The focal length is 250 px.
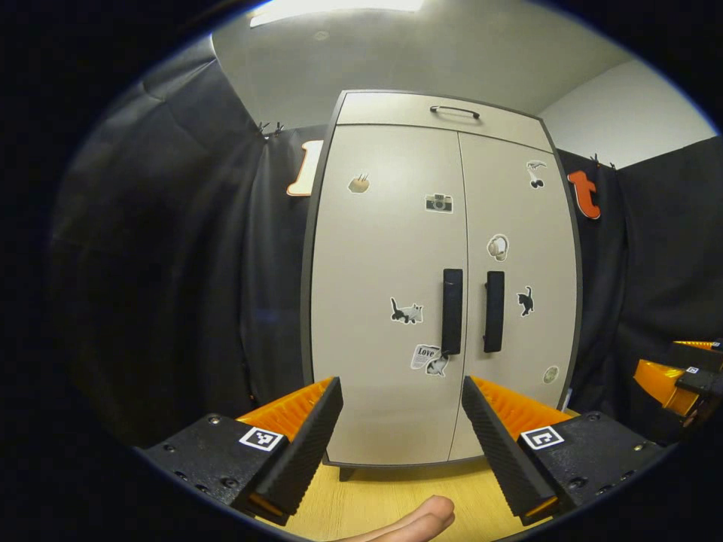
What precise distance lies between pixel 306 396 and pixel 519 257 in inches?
15.02

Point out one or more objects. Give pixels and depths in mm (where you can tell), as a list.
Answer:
- shoe cabinet (440,301): 347 mm
- bench (402,497)

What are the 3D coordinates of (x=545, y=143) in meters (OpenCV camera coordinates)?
(0.397, -0.339, 0.350)

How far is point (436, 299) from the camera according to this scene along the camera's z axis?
0.348 meters

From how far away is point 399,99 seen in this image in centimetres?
39.4

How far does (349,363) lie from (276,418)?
273mm

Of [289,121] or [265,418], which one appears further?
[289,121]

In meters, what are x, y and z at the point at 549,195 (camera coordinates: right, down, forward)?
(0.353, -0.172, 0.337)

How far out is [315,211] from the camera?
37.1cm

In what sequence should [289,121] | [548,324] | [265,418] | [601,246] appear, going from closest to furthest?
[265,418], [548,324], [601,246], [289,121]

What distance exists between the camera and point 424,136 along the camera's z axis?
1.240 ft

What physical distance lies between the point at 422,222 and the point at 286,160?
0.734 metres

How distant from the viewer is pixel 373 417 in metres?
0.342

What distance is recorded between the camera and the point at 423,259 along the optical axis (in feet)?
1.163

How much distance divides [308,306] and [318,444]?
276 millimetres

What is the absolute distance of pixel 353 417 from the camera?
0.345m

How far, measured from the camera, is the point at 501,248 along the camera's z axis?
1.122 ft
